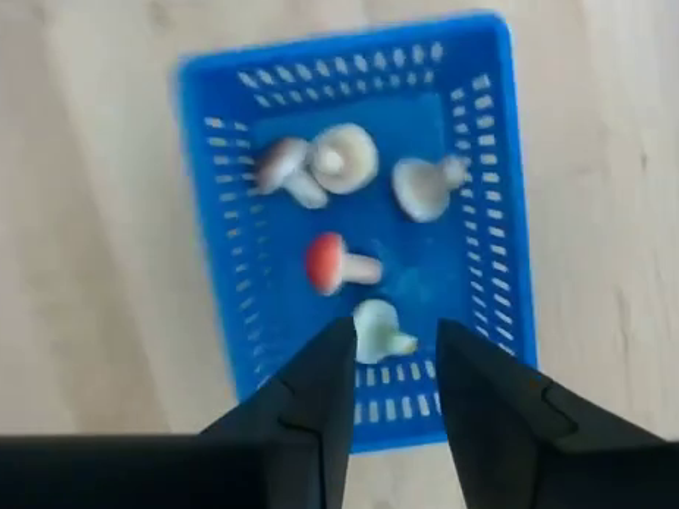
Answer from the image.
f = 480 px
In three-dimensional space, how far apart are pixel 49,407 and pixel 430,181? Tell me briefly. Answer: Estimated: 22.2 cm.
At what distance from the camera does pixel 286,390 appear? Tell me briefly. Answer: Around 6.9 cm.
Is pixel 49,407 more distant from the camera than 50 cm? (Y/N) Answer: N
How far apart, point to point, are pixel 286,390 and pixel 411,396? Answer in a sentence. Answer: They're about 14.6 cm apart.
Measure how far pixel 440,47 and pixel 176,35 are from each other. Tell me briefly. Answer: Around 12.0 cm.
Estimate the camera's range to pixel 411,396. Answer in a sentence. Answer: I'd estimate 20.4 cm.
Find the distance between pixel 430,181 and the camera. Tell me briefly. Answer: 19.9 cm.
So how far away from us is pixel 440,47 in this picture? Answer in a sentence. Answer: The depth is 16.2 cm.
